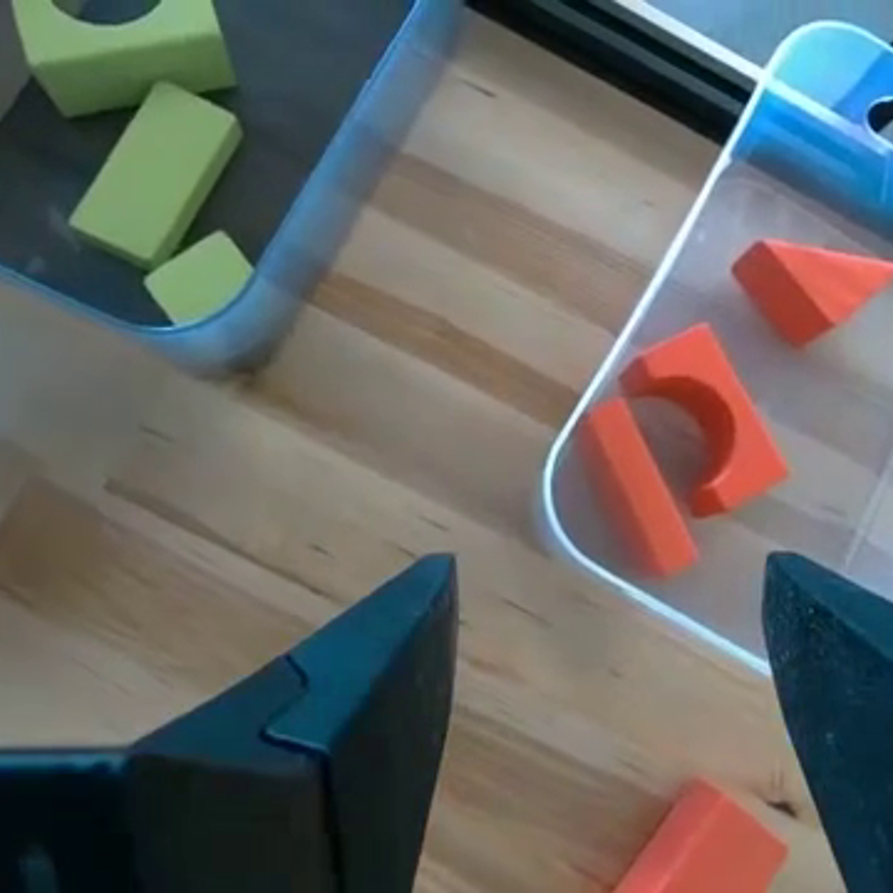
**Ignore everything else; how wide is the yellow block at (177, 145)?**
Approximately 3.1 cm.

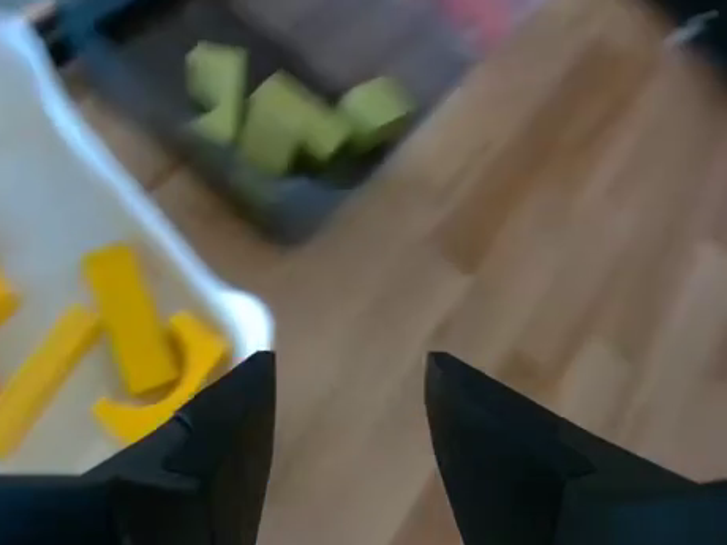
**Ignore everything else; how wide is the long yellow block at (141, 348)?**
Approximately 2.5 cm.

